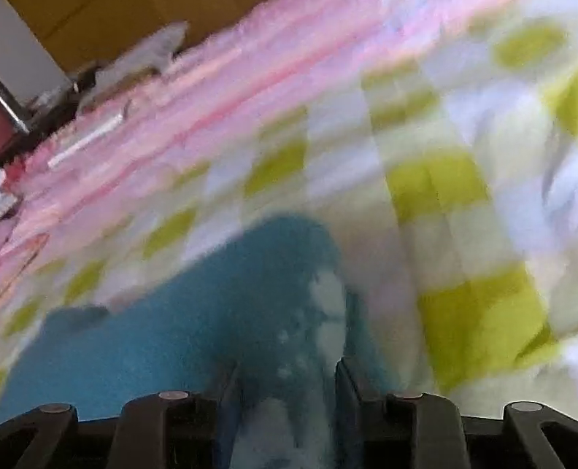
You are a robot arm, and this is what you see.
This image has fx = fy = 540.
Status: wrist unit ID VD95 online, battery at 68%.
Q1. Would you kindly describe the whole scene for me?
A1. This is a blurry close-up of several fabrics. A crumpled piece of cloth lies in the foreground on a pale surface with a checked pattern, and there is a pink band towards the top. The dark tips of what seems to be a gripper show along the bottom edge.

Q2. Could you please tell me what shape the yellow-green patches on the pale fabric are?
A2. Roughly square or rectangular

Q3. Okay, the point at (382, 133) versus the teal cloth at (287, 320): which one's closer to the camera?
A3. The teal cloth at (287, 320) is the nearer one.

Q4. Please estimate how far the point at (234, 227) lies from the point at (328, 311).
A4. I get 0.211 metres.

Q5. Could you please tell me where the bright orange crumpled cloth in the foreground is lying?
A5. It's teal, not orange, and lies on the patterned fabric.

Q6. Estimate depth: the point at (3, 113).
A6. Looks like 1.466 metres.

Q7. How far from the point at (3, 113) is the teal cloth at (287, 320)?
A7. About 1.598 metres.

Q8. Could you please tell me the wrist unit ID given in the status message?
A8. VD95

